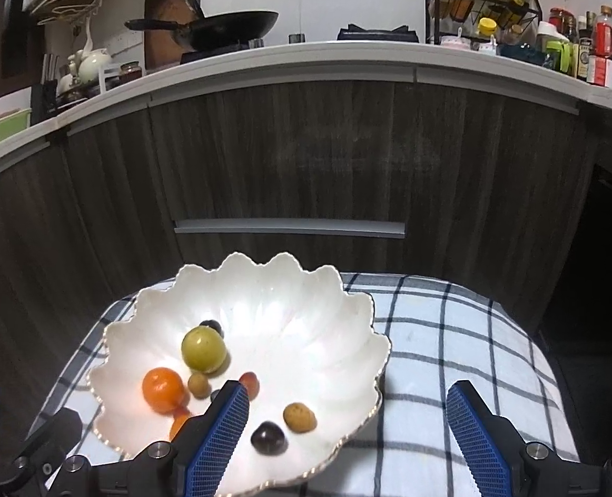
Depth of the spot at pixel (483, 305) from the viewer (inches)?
It's 14in away.
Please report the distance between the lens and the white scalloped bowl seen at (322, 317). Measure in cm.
34cm.
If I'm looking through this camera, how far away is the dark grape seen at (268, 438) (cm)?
That's 23cm.
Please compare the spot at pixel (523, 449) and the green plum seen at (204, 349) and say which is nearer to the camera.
the spot at pixel (523, 449)
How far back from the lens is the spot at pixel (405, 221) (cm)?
Somewhere near 68cm.
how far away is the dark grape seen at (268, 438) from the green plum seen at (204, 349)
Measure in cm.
Roughly 11cm.
